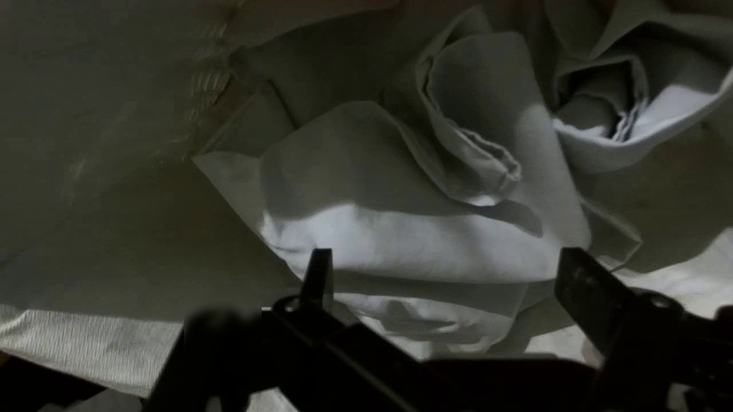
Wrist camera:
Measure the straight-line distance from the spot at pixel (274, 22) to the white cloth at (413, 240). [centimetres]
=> 10.7 cm
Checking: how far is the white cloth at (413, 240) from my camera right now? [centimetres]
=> 18.7 cm
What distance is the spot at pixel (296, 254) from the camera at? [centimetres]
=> 18.0 cm
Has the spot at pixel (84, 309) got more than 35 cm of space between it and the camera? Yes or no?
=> No
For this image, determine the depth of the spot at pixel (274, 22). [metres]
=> 0.167 m
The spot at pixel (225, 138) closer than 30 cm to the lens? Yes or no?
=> Yes
